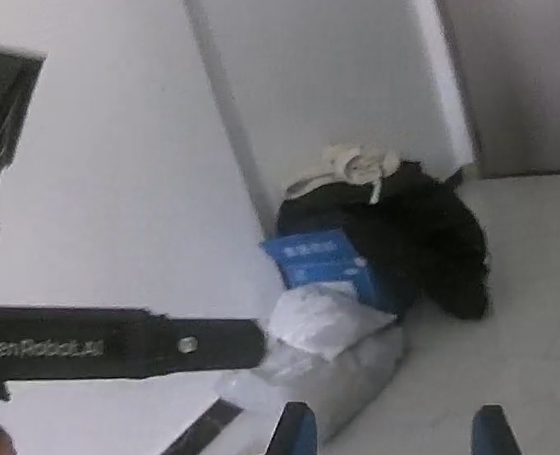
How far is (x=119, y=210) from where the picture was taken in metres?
1.138

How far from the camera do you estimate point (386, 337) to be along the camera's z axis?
1.226 meters

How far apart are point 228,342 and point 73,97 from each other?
1.056 m

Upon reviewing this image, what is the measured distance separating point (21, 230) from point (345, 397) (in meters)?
0.804

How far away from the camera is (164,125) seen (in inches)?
48.54

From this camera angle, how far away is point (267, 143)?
151.5 cm

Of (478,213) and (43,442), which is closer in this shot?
(43,442)

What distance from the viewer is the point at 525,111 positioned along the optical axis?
86.19 inches

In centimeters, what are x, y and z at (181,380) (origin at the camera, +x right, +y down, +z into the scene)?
(-25.6, 37.1, 121.4)

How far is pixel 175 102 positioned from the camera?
1.257 m

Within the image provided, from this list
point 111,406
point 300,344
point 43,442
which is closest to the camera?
point 43,442

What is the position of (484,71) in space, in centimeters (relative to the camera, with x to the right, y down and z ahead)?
(95.4, -78.6, 224.3)

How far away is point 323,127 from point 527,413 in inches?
44.94

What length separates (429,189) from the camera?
128.0 cm

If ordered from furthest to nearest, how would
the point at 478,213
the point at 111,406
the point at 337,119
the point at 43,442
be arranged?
the point at 478,213 → the point at 337,119 → the point at 111,406 → the point at 43,442

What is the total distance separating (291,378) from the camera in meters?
1.157

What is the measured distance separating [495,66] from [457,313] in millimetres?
1449

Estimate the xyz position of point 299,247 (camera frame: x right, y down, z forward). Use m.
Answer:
(0.052, 0.054, 1.372)

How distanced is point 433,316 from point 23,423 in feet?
3.702

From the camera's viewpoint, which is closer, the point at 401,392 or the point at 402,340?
the point at 401,392

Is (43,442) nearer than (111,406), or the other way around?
(43,442)

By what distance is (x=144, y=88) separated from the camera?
1.195 metres

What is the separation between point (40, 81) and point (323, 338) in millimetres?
905
